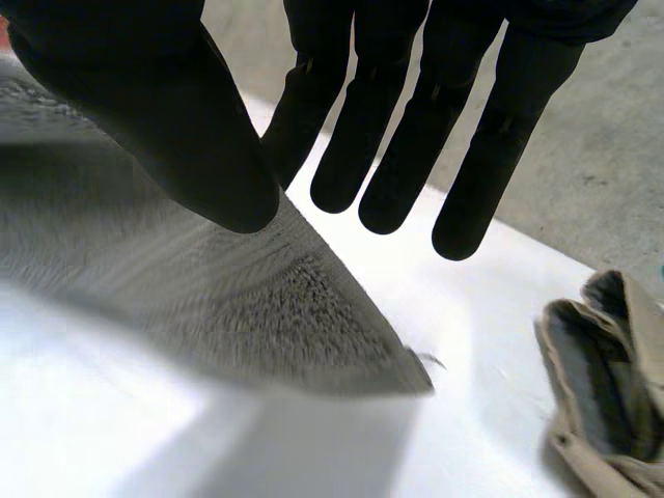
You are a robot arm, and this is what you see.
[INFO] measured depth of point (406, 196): 134 mm
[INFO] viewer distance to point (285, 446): 193 mm
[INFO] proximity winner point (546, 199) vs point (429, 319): point (429, 319)
